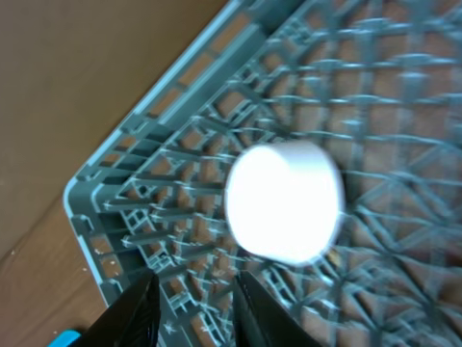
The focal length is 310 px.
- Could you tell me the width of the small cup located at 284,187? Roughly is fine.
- Around 0.11 m across.
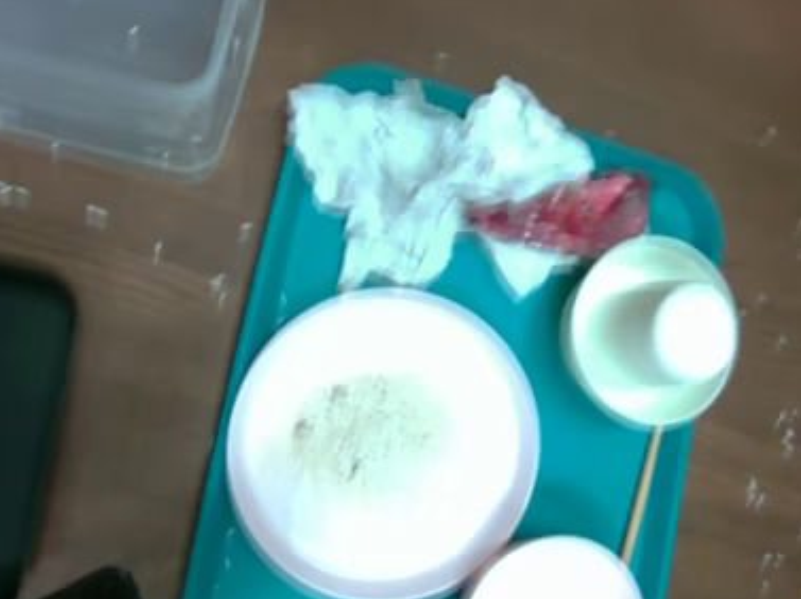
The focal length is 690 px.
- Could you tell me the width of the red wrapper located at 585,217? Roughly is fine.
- Around 0.04 m across.
